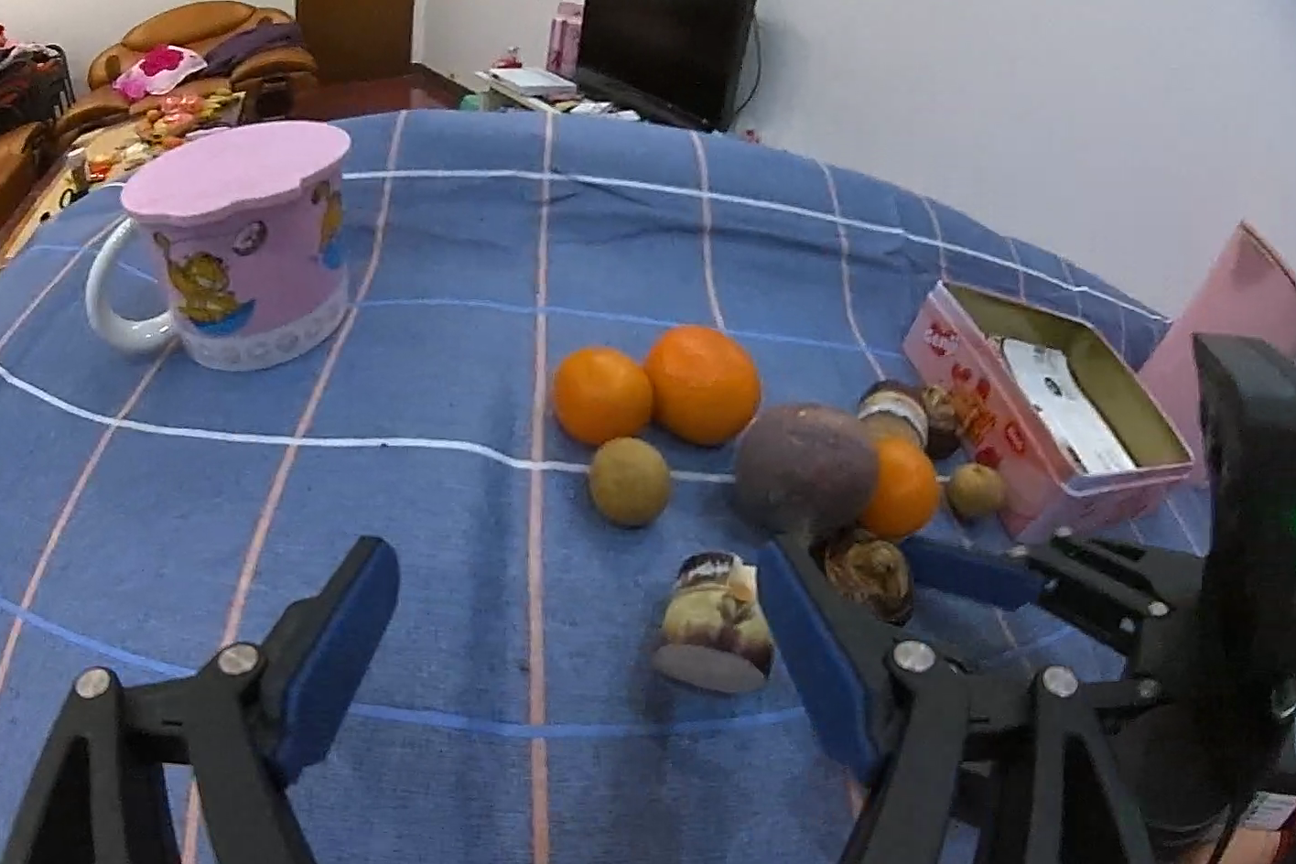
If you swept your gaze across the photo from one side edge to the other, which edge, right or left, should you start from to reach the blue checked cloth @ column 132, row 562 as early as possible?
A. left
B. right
A.
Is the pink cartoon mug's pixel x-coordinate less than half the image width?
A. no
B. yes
B.
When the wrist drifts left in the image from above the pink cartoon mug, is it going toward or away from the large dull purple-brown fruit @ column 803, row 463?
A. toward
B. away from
B.
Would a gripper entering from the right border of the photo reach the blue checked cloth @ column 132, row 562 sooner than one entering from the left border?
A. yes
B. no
B.
